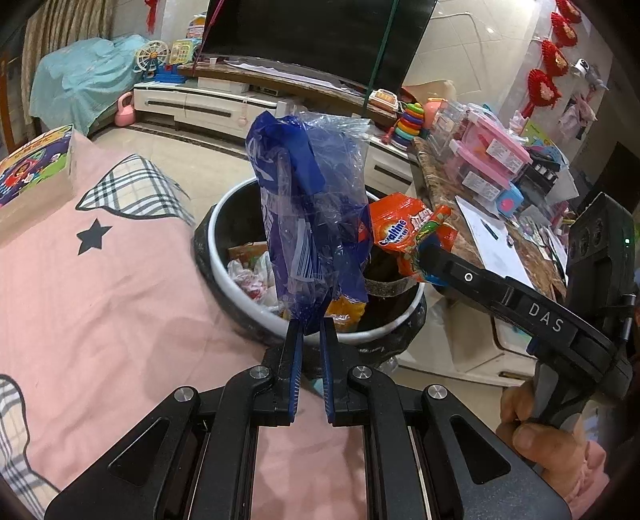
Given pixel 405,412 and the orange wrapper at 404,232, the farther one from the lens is the orange wrapper at 404,232.
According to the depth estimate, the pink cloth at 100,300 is 0.146 meters from the camera.
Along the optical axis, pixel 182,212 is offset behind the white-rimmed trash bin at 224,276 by 0.065 meters.
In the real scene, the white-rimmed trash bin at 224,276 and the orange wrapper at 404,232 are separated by 0.125 meters, point to point.
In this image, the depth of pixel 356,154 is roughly 0.087 meters.
